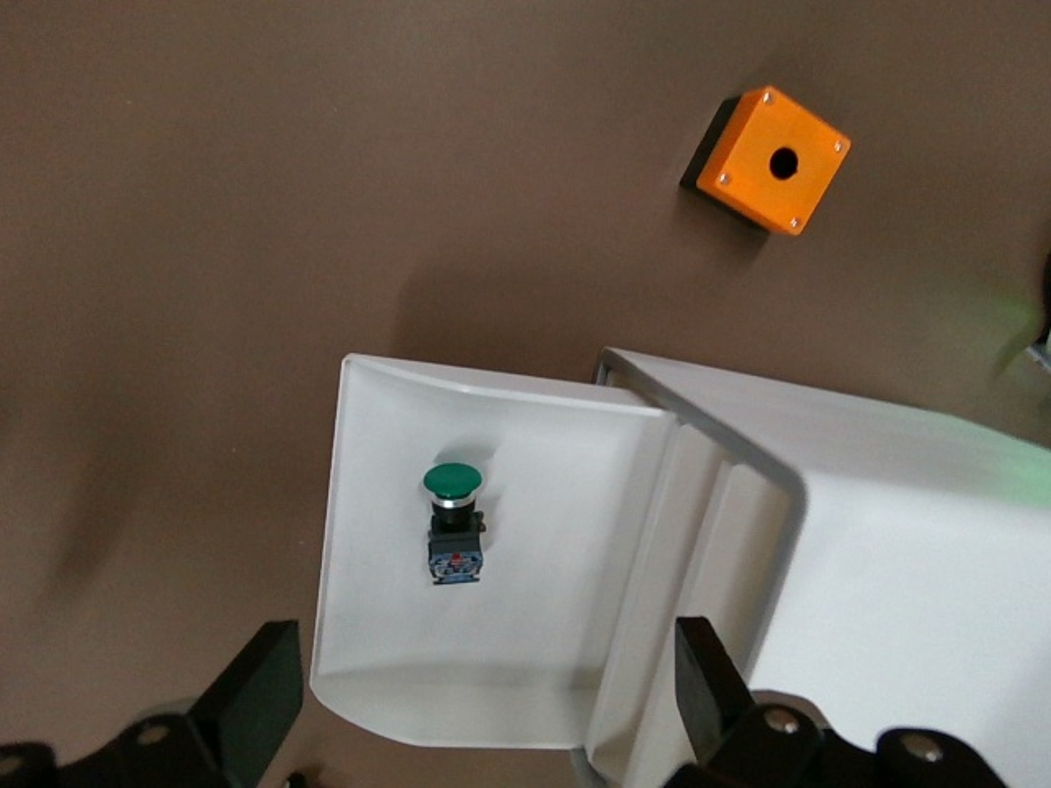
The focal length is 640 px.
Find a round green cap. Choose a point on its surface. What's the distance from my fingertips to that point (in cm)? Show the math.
Where the fingertips would meet: at (487, 628), depth ≈ 16.4 cm
Round green cap: at (454, 480), depth ≈ 41.9 cm
Ahead = object depth − fingertip depth = 41.9 − 16.4 = 25.5 cm
Right of the fingertips ≈ -3.9 cm
Down from the fingertips ≈ -0.5 cm
Straight-line distance = √(ahead² + right² + down²) = √(25.5² + (-3.9)² + (-0.5)²) = 25.8 cm
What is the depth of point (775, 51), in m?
0.470
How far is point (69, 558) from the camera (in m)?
0.499
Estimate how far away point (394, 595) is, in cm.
46.1
